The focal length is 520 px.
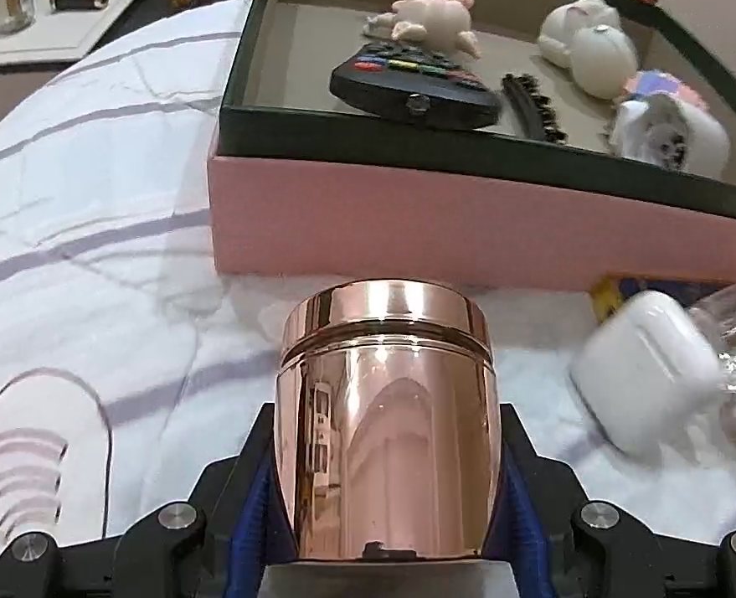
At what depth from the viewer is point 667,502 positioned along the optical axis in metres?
0.134

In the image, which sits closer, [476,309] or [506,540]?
[506,540]

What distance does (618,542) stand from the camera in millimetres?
68

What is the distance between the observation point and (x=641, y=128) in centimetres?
20.9

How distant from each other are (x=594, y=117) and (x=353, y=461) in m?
0.258

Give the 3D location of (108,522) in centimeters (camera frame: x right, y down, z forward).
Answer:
(-6.2, 5.4, 10.4)

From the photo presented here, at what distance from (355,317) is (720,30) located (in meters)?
1.536

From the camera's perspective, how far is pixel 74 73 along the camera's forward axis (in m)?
0.212

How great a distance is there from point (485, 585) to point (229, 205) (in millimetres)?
121

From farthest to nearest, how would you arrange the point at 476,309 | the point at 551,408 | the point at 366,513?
the point at 551,408 > the point at 476,309 > the point at 366,513

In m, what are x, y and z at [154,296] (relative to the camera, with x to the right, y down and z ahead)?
(-0.064, -0.001, 0.145)

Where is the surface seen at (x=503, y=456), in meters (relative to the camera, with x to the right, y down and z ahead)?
(0.026, 0.031, 0.095)

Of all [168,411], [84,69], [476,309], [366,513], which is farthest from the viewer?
[84,69]

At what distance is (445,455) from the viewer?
8.4cm

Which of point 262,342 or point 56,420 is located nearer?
point 56,420

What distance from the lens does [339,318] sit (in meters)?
0.094

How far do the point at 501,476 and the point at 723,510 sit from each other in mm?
111

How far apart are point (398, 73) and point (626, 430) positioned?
119 mm

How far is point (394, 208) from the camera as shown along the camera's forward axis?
142mm

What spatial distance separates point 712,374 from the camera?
124 millimetres

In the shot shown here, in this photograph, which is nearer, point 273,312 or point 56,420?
point 56,420

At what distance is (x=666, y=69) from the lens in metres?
0.300

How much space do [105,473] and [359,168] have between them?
0.101 meters
